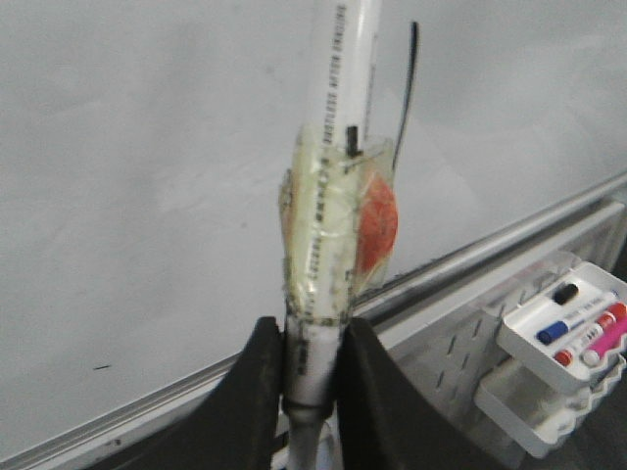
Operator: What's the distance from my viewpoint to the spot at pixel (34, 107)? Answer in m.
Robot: 0.127
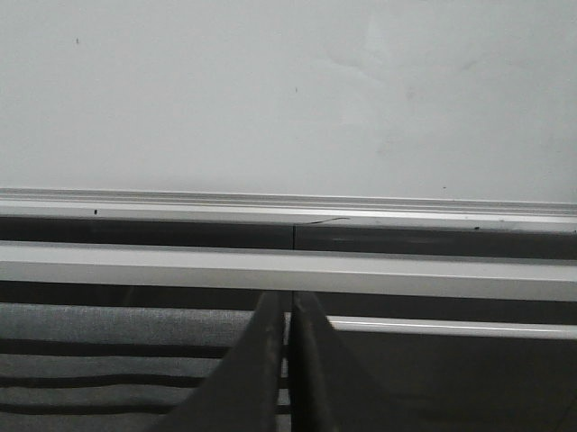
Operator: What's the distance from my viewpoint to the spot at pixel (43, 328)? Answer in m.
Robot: 0.330
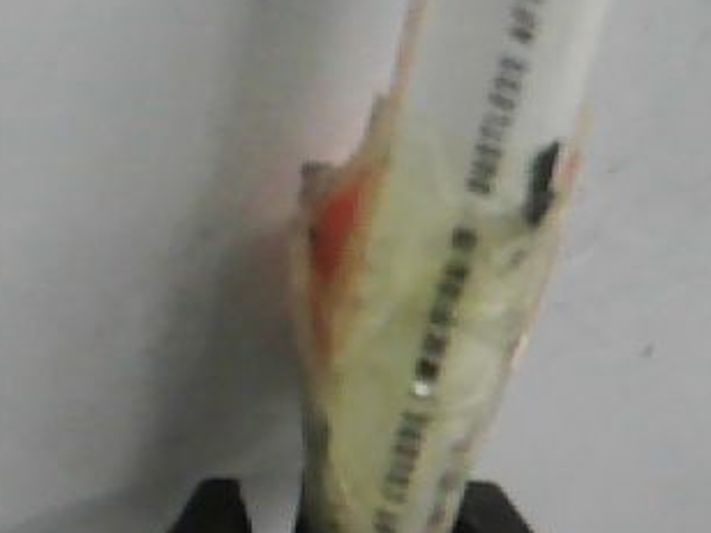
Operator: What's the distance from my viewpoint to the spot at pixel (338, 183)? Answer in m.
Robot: 0.088
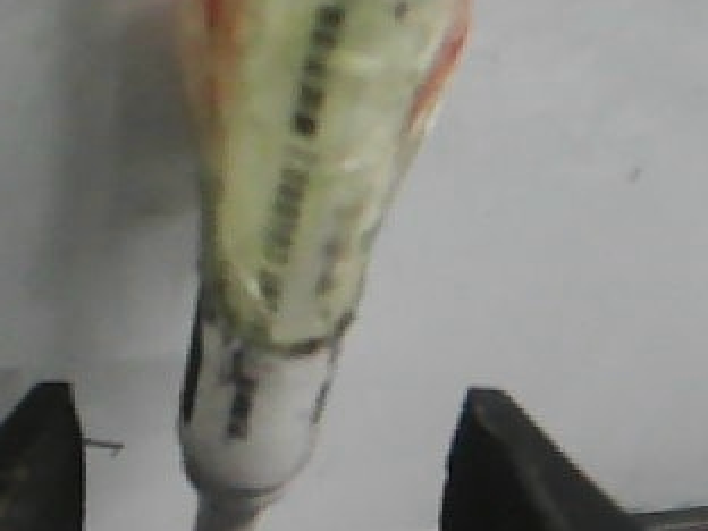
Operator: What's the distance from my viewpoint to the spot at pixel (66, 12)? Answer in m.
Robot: 0.102
